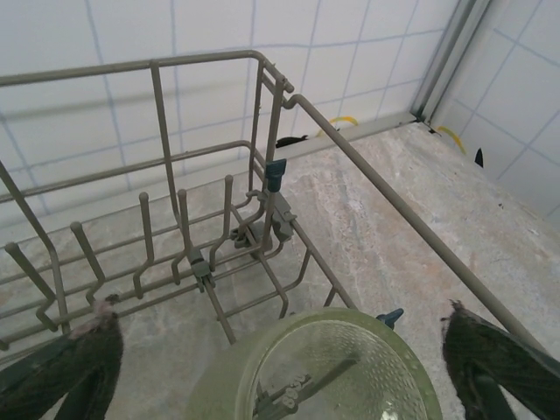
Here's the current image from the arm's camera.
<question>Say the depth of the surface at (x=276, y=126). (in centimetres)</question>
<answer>Estimated at 20.3 cm.</answer>
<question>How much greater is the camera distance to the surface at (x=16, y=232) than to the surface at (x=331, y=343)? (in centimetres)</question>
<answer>21.3 cm farther.</answer>
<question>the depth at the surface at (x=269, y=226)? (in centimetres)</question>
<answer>Maybe 23.8 cm.</answer>
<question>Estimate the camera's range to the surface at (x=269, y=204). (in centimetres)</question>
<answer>Around 22.2 cm.</answer>
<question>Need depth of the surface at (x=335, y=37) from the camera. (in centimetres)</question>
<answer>Estimated at 37.4 cm.</answer>
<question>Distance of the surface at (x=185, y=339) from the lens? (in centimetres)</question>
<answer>25.0 cm from the camera.</answer>
